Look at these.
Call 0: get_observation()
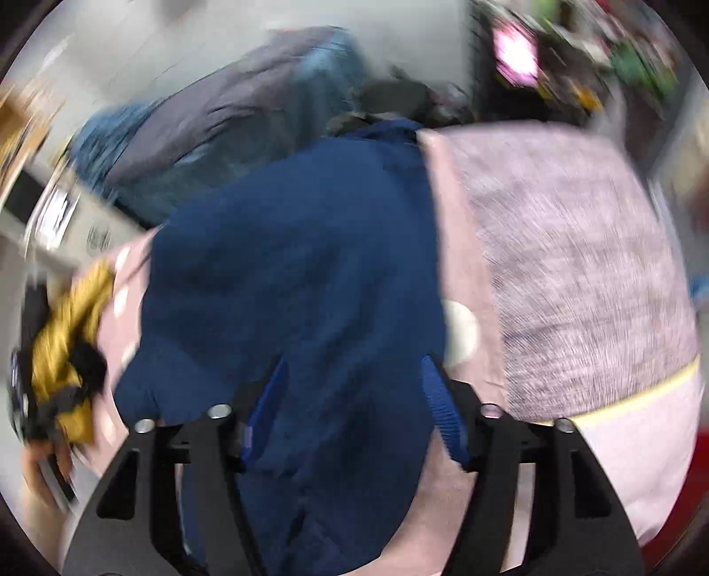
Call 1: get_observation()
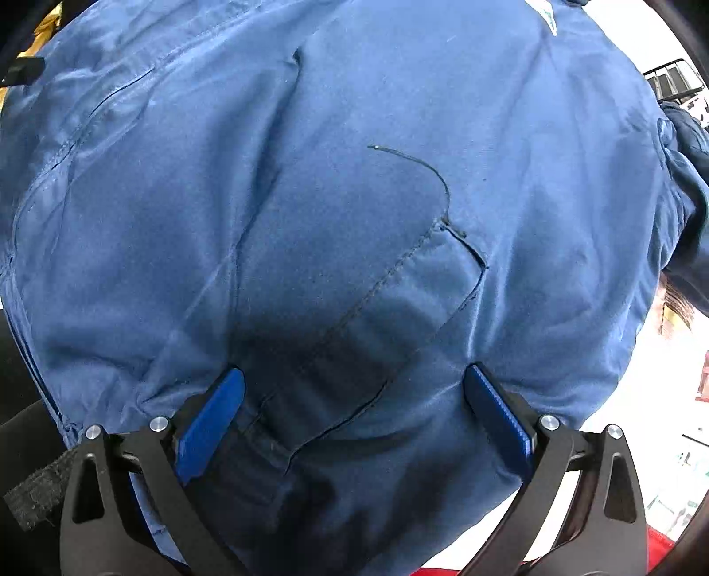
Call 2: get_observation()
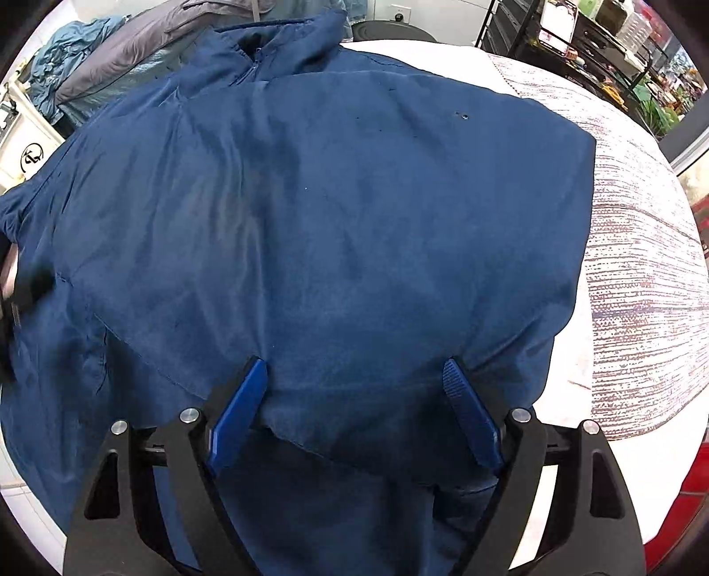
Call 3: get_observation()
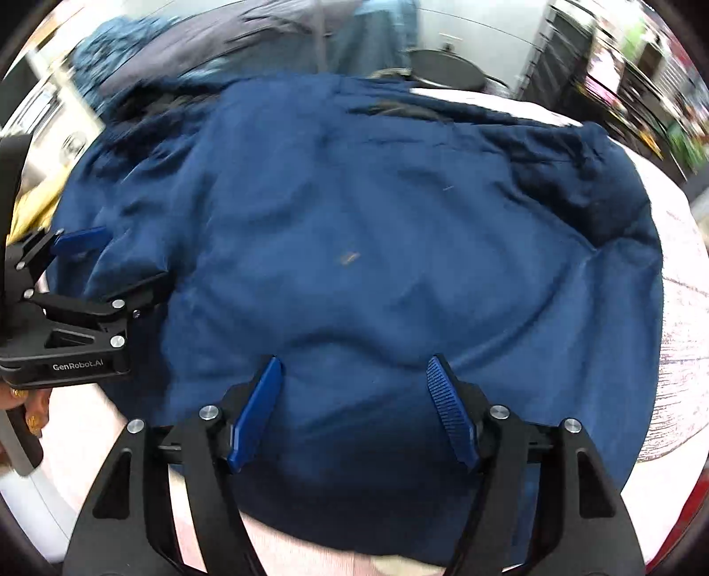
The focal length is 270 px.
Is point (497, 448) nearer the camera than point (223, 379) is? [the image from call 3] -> yes
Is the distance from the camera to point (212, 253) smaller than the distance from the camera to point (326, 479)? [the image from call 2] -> no
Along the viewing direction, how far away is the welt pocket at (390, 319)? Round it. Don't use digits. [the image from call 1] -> ten centimetres
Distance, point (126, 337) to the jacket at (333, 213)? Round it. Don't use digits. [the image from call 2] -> fourteen centimetres
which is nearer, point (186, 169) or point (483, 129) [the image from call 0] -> point (483, 129)
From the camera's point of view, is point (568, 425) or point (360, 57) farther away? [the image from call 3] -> point (360, 57)
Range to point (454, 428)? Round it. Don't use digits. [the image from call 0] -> eight centimetres
